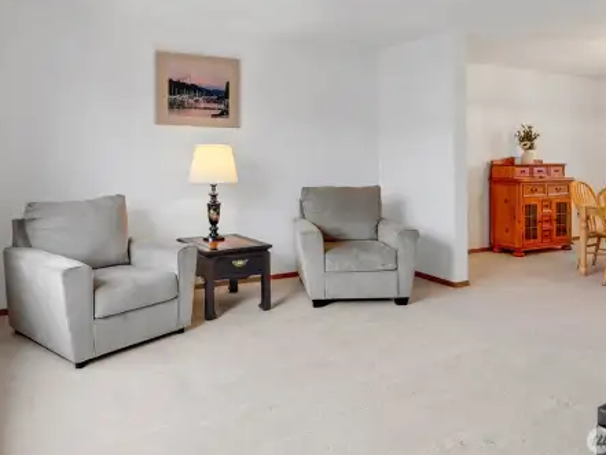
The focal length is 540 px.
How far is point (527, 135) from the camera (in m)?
6.371
